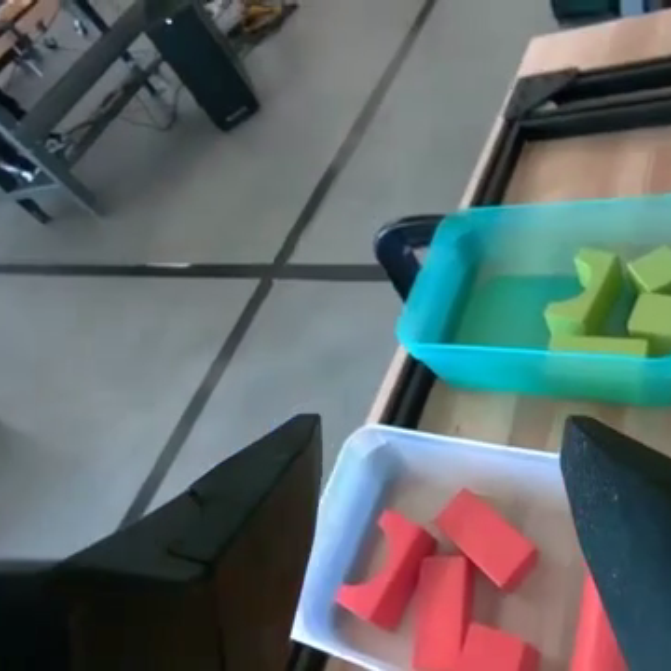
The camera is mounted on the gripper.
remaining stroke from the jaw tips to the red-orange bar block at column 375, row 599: 17.7 cm.
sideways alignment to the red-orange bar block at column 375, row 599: Left by 2.4 cm.
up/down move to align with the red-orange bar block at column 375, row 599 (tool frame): Down by 20.1 cm.
